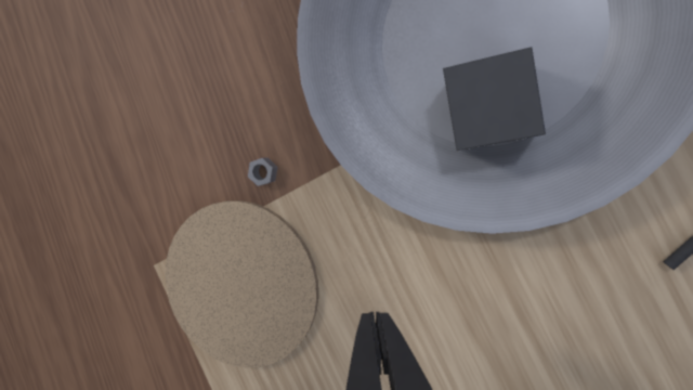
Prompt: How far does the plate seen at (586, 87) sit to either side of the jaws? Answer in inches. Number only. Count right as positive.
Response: 3.5

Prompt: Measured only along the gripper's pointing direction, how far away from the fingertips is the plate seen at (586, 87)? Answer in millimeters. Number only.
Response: 45

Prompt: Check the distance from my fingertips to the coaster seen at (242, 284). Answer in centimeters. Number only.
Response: 10.9

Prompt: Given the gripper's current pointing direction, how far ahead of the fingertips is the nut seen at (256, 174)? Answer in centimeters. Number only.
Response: 8.9

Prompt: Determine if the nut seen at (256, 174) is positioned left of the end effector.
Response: Yes.

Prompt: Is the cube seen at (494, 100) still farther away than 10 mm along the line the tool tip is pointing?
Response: Yes.

